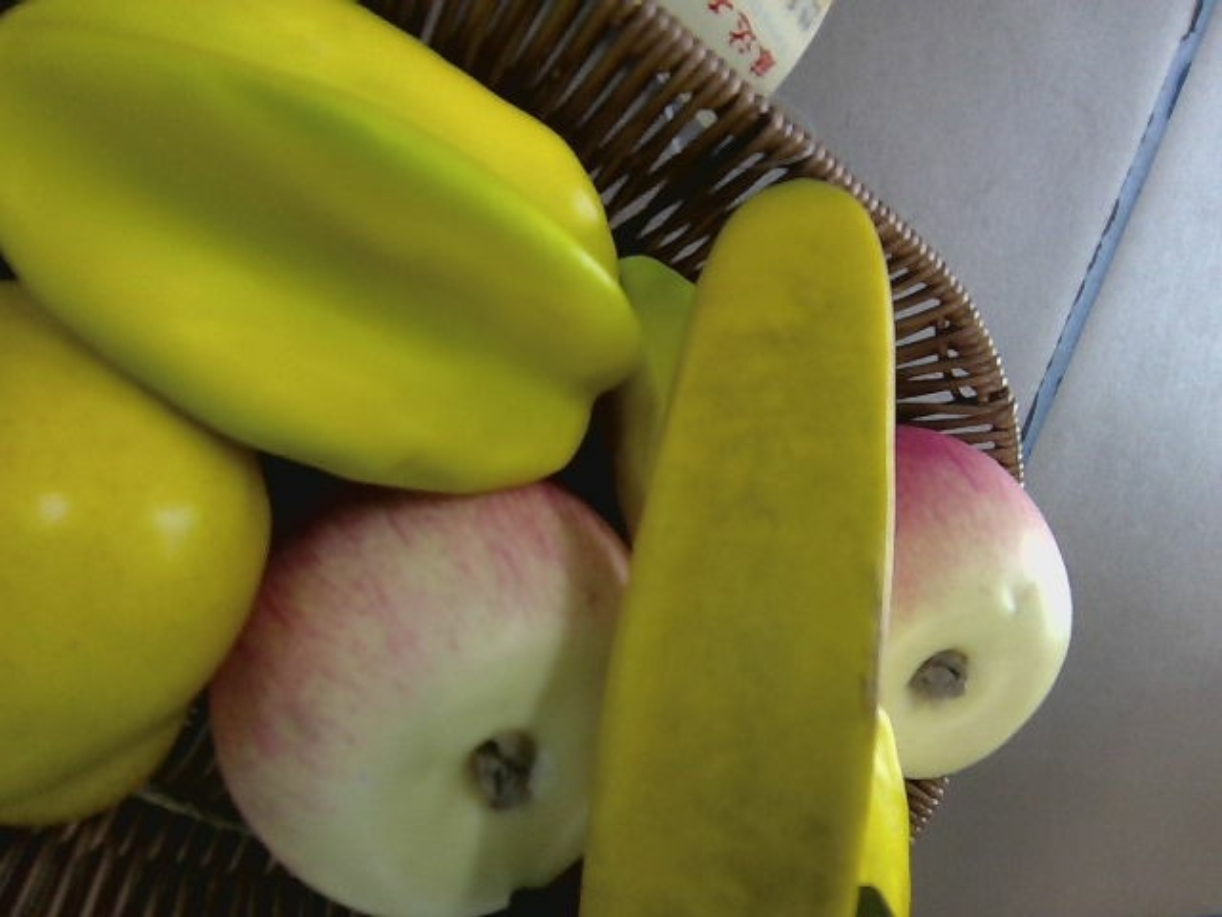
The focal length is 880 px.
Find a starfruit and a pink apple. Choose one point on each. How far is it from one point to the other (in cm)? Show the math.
Starfruit: at (340, 253), depth ≈ 11.6 cm
Pink apple: at (978, 629), depth ≈ 18.3 cm
Difference in the image plane ≈ 12.8 cm
Depth difference = 18.3 - 11.6 = 6.7 cm
Straight-line distance = sqrt(difference in the image plane^2 + depth difference^2) = sqrt(12.8^2 + 6.7^2) = 14.4 cm
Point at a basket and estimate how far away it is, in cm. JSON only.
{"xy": [673, 134], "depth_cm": 17.2}
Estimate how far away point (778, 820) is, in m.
0.11
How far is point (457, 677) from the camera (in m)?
0.13
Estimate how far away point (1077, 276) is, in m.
0.30
